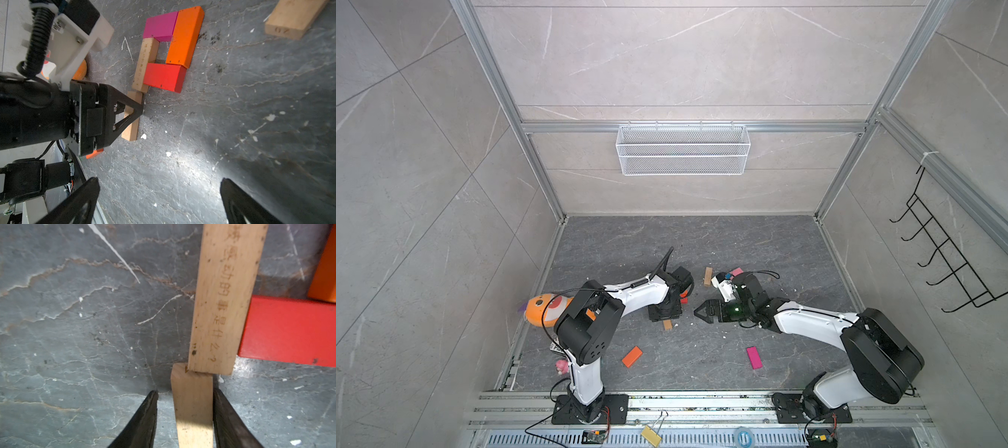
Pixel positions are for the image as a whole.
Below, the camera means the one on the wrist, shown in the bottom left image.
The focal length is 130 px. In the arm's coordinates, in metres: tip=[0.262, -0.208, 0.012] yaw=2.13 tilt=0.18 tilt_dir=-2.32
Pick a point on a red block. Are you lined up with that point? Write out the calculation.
Red block: pixel (301, 331)
Spot straight below the gripper: (184, 399)
Error right in the image ≈ 0.056 m
Error up in the image ≈ 0.056 m
Image right, in the arm's axes = (cos(yaw), sin(yaw)) = (cos(2.13), sin(2.13)) = (-0.531, 0.848)
Image up, in the arm's axes = (-sin(yaw), cos(yaw)) = (-0.848, -0.531)
Move = error right × image right + error up × image up = 0.056 × (-0.531, 0.848) + 0.056 × (-0.848, -0.531) = (-0.077, 0.018) m
New position = tip + move = (0.262, -0.208) + (-0.077, 0.018) = (0.185, -0.190) m
Distance to move = √((-0.077)² + 0.018²) = 0.079 m
Lined up (within 0.02 m)? 0.079 ≥ 0.02, so no
